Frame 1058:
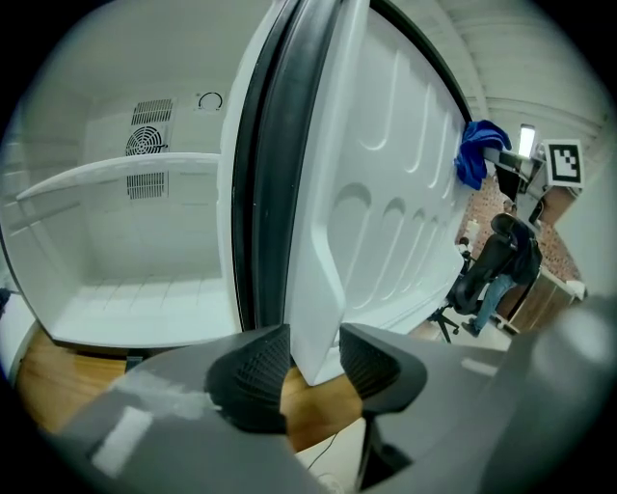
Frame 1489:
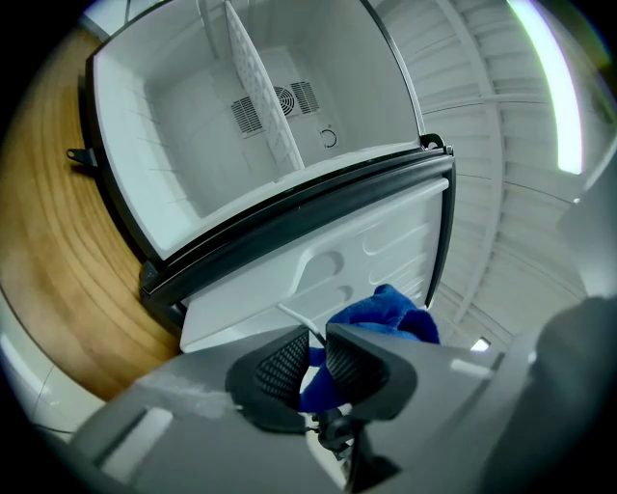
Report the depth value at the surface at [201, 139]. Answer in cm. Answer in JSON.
{"value_cm": 23.3}
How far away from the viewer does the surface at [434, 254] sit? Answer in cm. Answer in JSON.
{"value_cm": 23.9}
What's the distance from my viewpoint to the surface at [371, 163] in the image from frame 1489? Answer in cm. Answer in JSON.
{"value_cm": 14.7}
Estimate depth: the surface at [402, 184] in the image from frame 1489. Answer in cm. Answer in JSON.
{"value_cm": 13.8}
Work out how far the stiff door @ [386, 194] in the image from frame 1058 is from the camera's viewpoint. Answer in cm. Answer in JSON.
{"value_cm": 14.4}
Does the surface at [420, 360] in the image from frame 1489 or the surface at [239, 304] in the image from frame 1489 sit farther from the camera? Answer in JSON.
{"value": "surface at [239, 304] in the image from frame 1489"}
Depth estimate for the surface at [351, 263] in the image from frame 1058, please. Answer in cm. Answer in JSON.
{"value_cm": 15.5}
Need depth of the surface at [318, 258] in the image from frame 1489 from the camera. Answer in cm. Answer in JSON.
{"value_cm": 15.8}
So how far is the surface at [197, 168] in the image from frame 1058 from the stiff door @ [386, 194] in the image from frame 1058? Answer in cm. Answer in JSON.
{"value_cm": 32.6}
